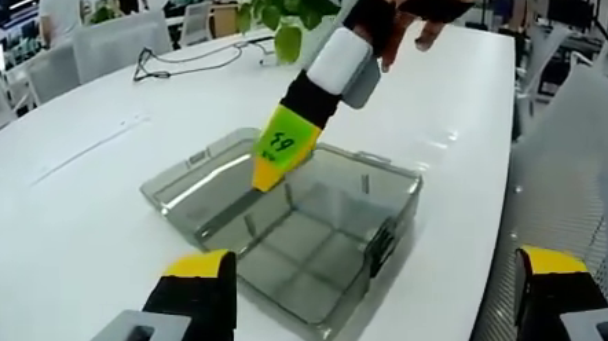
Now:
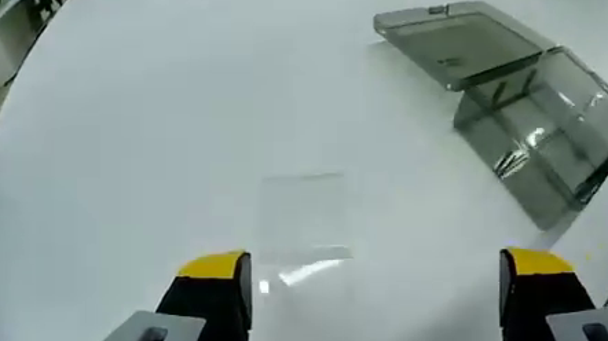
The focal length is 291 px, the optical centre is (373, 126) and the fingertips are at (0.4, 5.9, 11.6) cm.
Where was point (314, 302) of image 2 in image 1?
out of view
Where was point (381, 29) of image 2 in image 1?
[150, 198]
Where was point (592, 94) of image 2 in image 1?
[362, 175]
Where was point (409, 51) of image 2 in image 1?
[170, 214]
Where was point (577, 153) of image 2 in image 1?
[359, 244]
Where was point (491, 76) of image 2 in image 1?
[226, 219]
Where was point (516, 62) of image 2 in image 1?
[249, 194]
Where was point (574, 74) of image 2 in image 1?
[338, 165]
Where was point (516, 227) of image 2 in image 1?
out of view
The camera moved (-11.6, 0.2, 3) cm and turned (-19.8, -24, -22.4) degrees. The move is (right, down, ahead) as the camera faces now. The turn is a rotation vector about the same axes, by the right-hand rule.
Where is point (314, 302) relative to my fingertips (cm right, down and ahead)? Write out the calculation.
Match in image 1: out of view, so can't triangulate
Depth ≈ 13.2 cm
Right of the camera ≈ -3.1 cm
Down from the camera ≈ 9.4 cm
From the fingertips = (right, down, depth) - fingertips = (-3.1, 9.4, 13.2) - (0.4, 5.9, 11.6) = (-3.5, 3.5, 1.6) cm
Between the fingers? no
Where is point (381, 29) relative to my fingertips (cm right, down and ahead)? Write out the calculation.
Match in image 1: (150, 198)
Lens distortion: too large to triangulate
Depth ≈ 25.3 cm
Right of the camera ≈ 0.8 cm
Down from the camera ≈ -8.8 cm
From the fingertips = (right, down, depth) - fingertips = (0.8, -8.8, 25.3) - (0.4, 5.9, 11.6) = (0.4, -14.7, 13.7) cm
Between the fingers? no
